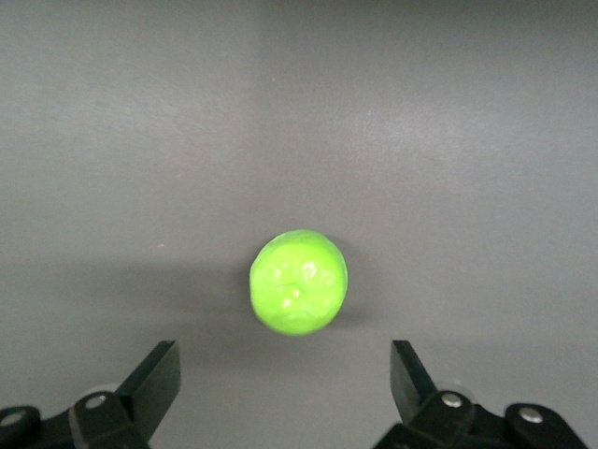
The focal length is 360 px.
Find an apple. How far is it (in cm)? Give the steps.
Pixel: (299, 282)
Opposite edges: (249, 282), (348, 282)
Span in pixels = 348 - 249 = 99 px
Actual span ≈ 7.1 cm
Distance = focal length · actual span / span in pixels = 360 · 7.1 / 99 = 25.8 cm
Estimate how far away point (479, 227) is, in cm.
30.9
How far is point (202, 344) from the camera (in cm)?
32.5
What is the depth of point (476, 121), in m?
0.302
